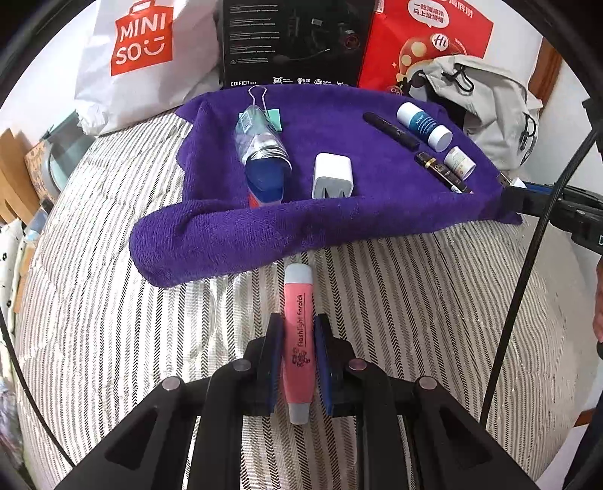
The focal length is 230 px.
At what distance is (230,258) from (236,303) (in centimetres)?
2.9

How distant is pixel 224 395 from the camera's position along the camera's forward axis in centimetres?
6.2

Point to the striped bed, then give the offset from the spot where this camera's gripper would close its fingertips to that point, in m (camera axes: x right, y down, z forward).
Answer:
(415, 302), offset (0.079, -0.007, 0.010)

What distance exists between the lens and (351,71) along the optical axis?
266 mm

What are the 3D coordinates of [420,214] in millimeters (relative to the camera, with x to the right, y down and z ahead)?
(85, -33, 143)

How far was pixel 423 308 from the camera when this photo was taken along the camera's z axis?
138 mm

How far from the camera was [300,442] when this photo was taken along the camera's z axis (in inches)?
3.73

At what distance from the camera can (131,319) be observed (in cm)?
11.9

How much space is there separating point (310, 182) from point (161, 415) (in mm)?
177

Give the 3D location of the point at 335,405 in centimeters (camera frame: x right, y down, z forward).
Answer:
(1.2, 4.7, 6.4)

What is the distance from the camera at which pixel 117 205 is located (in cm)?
16.6

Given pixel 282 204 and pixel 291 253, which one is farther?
pixel 291 253

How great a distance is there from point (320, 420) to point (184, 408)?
0.07 metres

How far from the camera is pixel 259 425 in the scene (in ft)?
0.32

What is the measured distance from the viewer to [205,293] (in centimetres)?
13.4

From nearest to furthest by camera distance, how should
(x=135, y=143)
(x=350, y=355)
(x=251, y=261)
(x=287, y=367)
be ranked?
1. (x=350, y=355)
2. (x=287, y=367)
3. (x=251, y=261)
4. (x=135, y=143)

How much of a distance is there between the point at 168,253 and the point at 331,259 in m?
0.10

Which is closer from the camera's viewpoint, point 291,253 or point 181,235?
point 181,235
